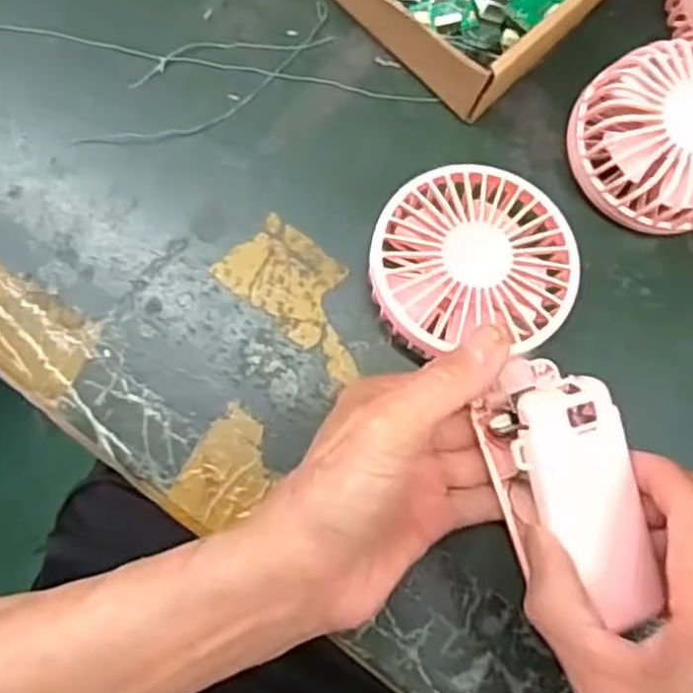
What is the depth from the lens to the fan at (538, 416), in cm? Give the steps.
Opposite edges: (417, 177), (662, 614)
Actual span across the view ~ 21.1 cm
Span in the image = sqrt((662 - 417)**2 + (614 - 177)**2) = 501 px
Focal length ~ 730 px
Depth = focal length * actual span / span in the image = 730 * 21.1 / 501 = 30.7 cm
